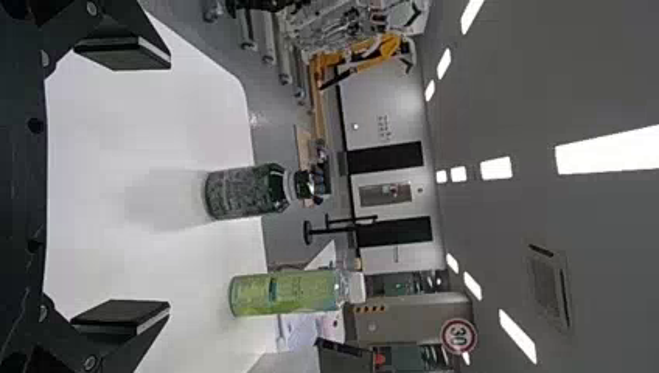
Distance from camera to the surface at x=519, y=238 minus distance to the surface at x=67, y=215: what is it? (Unit: meters) Reply in plain English.
The depth gap between the surface at x=67, y=215 and the farther surface at x=519, y=238 is 4.16 metres.

ok so the surface at x=81, y=207 and the surface at x=630, y=69, which one is further away from the camera in this shot
Reply in plain English.
Of the surface at x=81, y=207 and the surface at x=630, y=69, the more remote from the camera is the surface at x=630, y=69.

When you look at this photo, can you tell me which of the two, the surface at x=560, y=204 or the surface at x=153, y=86, is positioned farther away from the camera that took it? Reply in plain English.
Comparing the surface at x=560, y=204 with the surface at x=153, y=86, the object at greater depth is the surface at x=560, y=204.

Distance of the surface at x=366, y=128 from the lens? (Unit: meters) Reply in plain English.
From where the picture was taken, the surface at x=366, y=128 is about 10.62 metres away.

